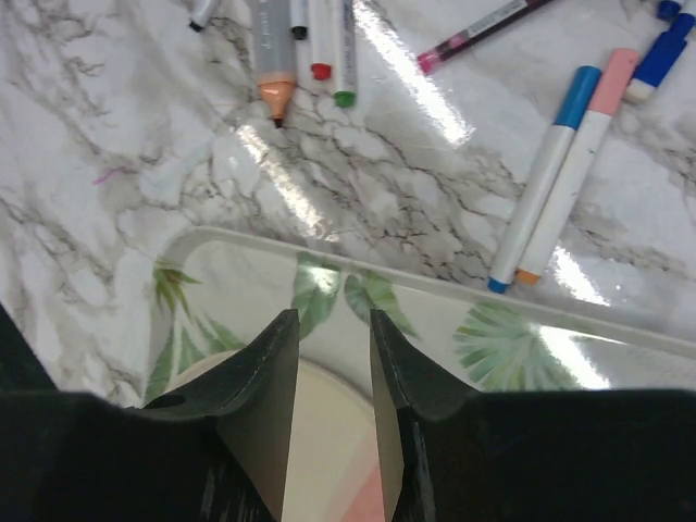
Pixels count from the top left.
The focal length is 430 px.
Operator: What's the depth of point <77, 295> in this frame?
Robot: 33.9 centimeters
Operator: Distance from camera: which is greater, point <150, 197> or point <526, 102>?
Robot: point <150, 197>
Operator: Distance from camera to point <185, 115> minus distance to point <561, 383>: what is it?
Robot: 5.0 centimeters
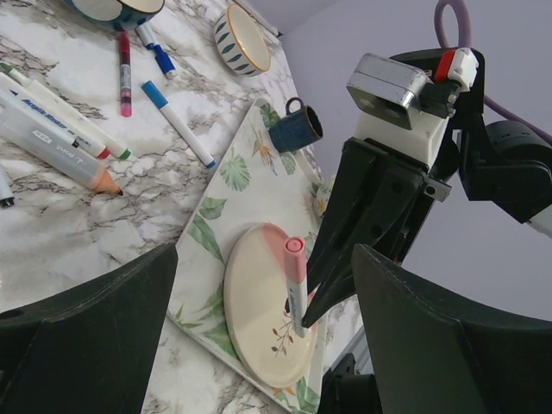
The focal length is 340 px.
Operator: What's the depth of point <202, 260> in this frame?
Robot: 37.0 centimeters
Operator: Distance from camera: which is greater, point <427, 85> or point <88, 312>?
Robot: point <427, 85>
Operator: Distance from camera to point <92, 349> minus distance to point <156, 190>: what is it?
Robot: -26.6 centimeters
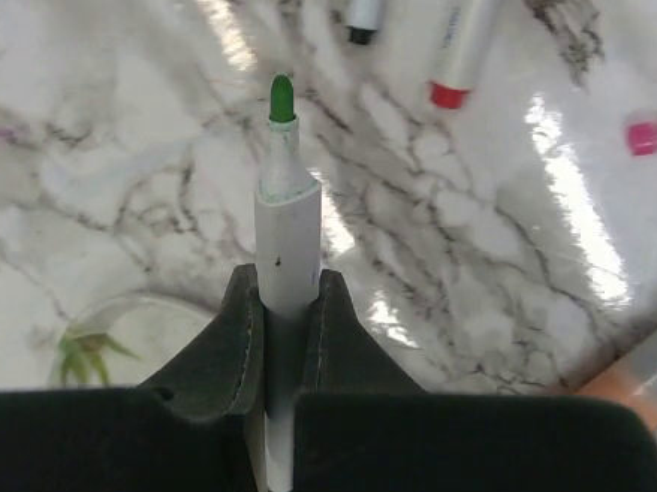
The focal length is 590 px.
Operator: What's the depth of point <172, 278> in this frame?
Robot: 23.2 centimeters
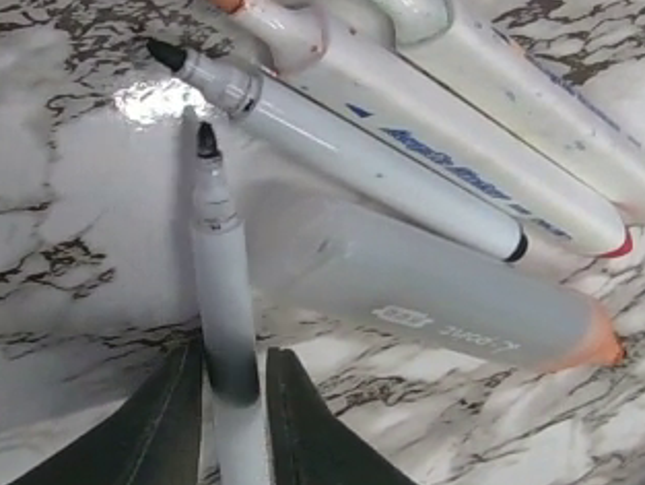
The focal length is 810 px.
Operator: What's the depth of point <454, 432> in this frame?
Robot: 19.9 centimeters
